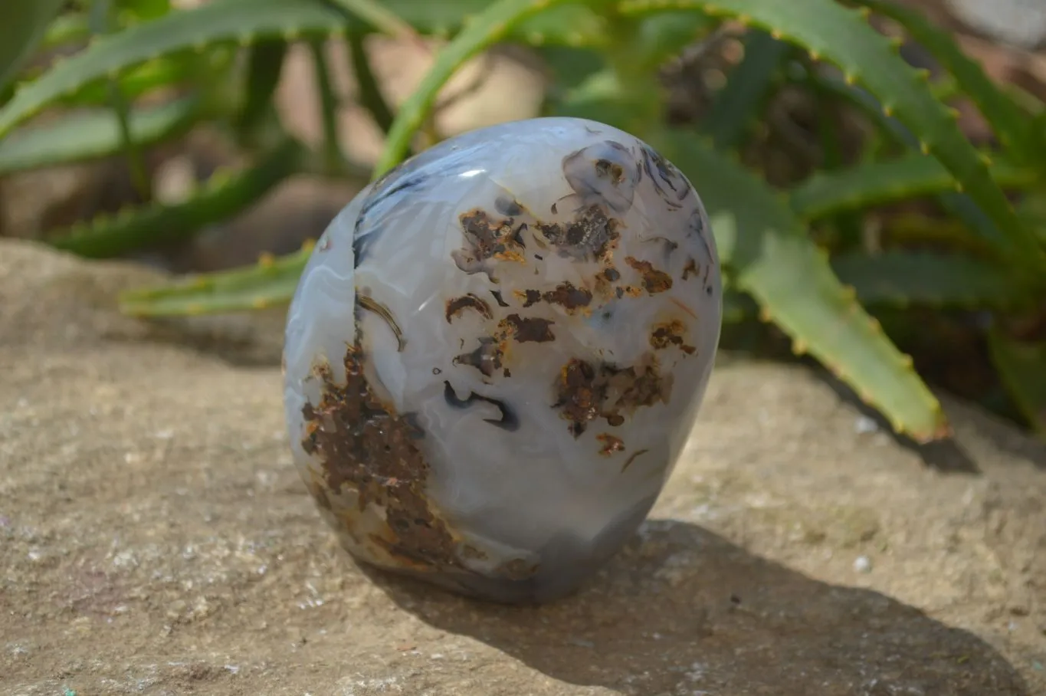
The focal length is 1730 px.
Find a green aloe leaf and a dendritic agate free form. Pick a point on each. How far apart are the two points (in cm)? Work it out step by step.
Green aloe leaf: at (802, 287), depth ≈ 40.9 cm
Dendritic agate free form: at (505, 357), depth ≈ 29.7 cm
Offset in the image plane ≈ 7.1 cm
Depth offset = 40.9 − 29.7 = 11.2 cm
Distance = √(offset in the image plane² + depth offset²) = √(7.1² + 11.2²) = 13.3 cm
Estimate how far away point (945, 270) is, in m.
0.454
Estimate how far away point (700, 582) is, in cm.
34.6
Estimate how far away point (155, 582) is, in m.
0.319
